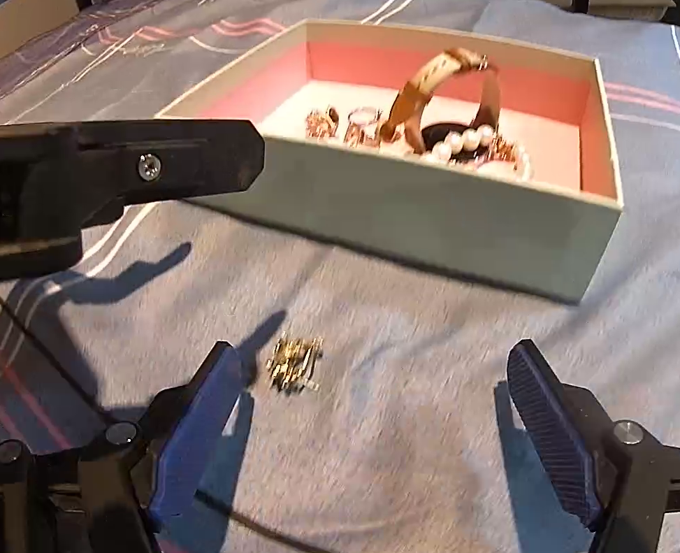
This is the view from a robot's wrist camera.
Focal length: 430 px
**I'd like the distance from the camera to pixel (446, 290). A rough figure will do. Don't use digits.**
Sixteen centimetres.

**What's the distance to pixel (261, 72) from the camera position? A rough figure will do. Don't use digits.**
Twenty-four centimetres.

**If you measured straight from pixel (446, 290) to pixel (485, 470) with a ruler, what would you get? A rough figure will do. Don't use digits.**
Seven centimetres.

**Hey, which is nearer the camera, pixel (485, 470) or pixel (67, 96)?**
Pixel (485, 470).

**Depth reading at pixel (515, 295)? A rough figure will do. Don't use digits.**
Sixteen centimetres.

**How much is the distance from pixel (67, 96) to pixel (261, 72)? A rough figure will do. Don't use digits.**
Twenty-seven centimetres.

